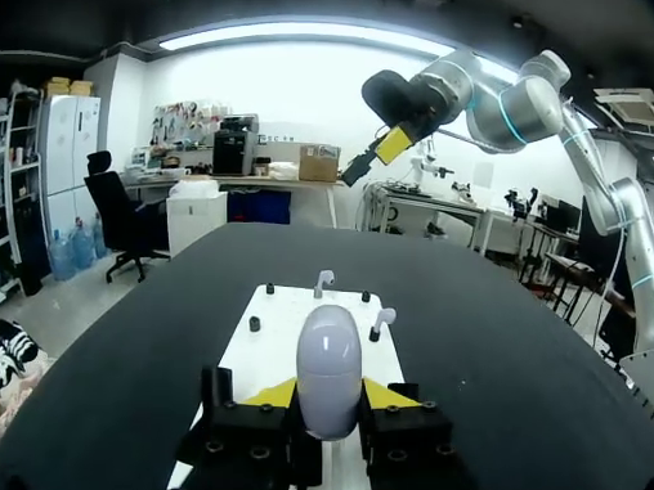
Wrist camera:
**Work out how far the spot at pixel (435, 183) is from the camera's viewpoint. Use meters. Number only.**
2.667

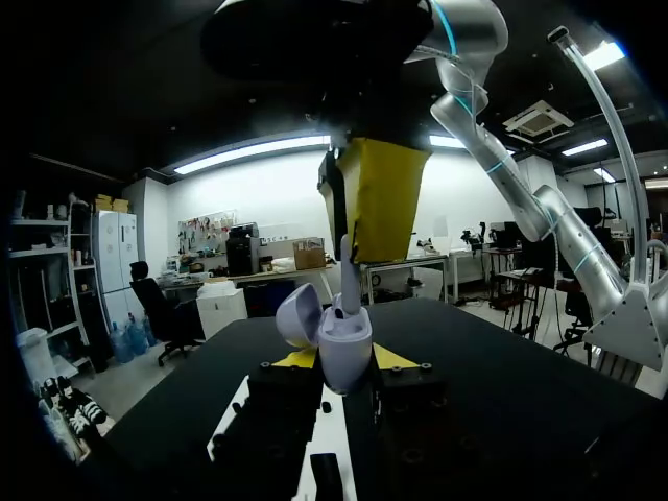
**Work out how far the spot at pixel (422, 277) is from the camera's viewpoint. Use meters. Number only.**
3.023

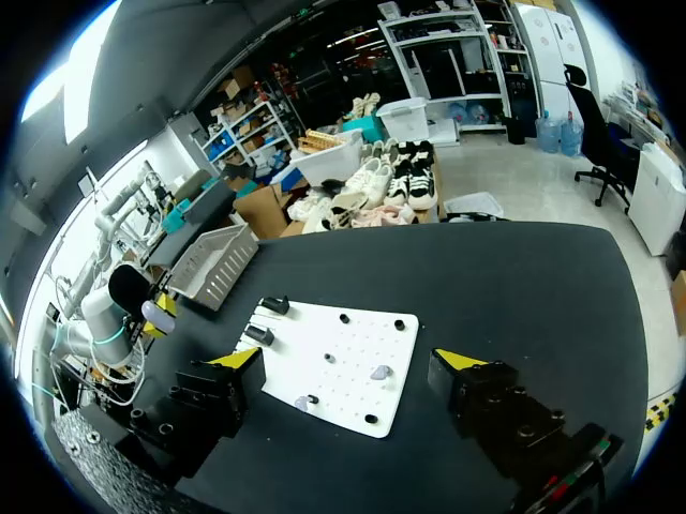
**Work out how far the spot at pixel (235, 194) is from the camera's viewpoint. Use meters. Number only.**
1.424

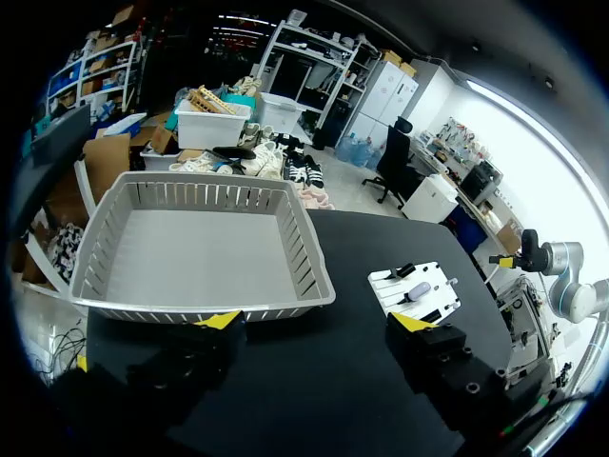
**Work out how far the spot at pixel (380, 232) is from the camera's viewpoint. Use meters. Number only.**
0.524

